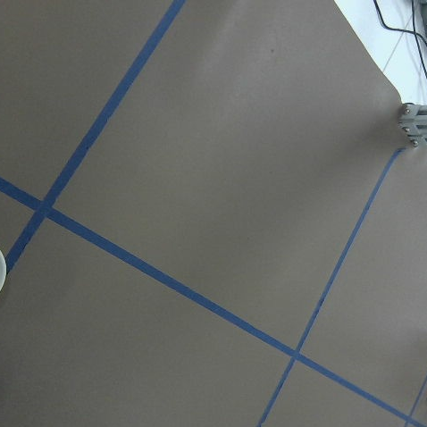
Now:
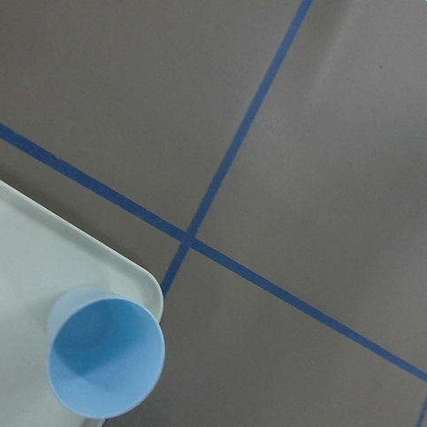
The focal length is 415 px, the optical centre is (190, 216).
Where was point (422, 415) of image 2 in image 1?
[281, 385]
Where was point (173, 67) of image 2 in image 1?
[35, 22]
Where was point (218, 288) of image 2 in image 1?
[76, 260]
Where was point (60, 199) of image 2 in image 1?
out of view
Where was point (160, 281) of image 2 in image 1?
[7, 251]
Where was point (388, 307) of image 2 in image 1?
[256, 286]
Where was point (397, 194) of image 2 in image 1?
[276, 178]
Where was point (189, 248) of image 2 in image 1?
[45, 218]
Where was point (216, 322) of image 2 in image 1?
[72, 293]
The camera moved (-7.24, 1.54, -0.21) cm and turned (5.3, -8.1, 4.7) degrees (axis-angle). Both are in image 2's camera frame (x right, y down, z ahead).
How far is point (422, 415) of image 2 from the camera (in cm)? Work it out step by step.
Match in image 1: (281, 385)
Lens distortion: small
With the camera's turn undone = (281, 385) rotated by (-5.3, 8.1, -4.7) degrees = (367, 429)
Shift in x = 367 - 422 = -55 px
Pixels from centre = 367 - 190 = 177 px
Depth = (focal length * move right - pixels from centre * move ahead) / shift = (415 * (-7.24) - 177 * (-0.21)) / (-55) = (-3004.6 - (-37.17)) / (-55) = -2967.43 / (-55) = 54.0 cm
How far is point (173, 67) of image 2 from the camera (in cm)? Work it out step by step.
Match in image 1: (35, 22)
Lens distortion: small
With the camera's turn undone = (35, 22) rotated by (-5.3, 8.1, -4.7) degrees = (91, 84)
Shift in x = 91 - 173 = -82 px
Pixels from centre = 91 - 190 = -99 px
Depth = (focal length * move right - pixels from centre * move ahead) / shift = (415 * (-7.24) - (-99) * (-0.21)) / (-82) = (-3004.6 - 20.79) / (-82) = -3025.39 / (-82) = 36.9 cm
